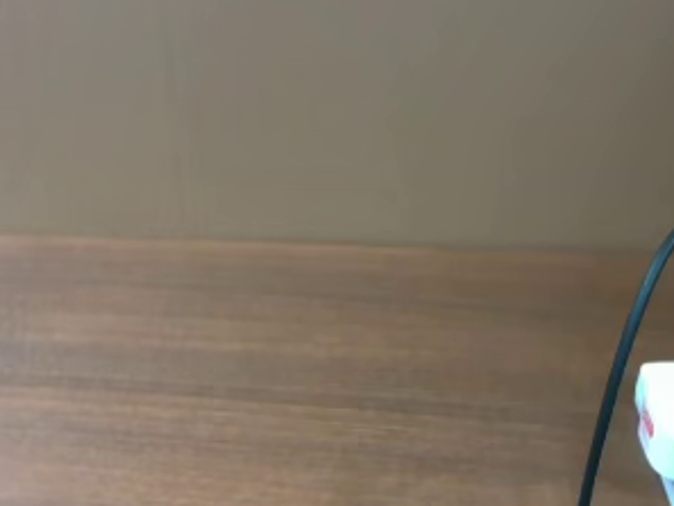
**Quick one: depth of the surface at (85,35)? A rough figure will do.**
I'd say 24 in.

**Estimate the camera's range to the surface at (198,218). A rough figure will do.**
I'd estimate 26 in.

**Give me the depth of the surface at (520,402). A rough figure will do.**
About 17 in.

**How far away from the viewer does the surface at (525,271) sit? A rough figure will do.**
Roughly 23 in.

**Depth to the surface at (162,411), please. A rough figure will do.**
Somewhere near 17 in.

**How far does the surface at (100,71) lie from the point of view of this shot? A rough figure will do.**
The surface at (100,71) sits about 24 in away.

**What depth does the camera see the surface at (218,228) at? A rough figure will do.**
Somewhere near 26 in.

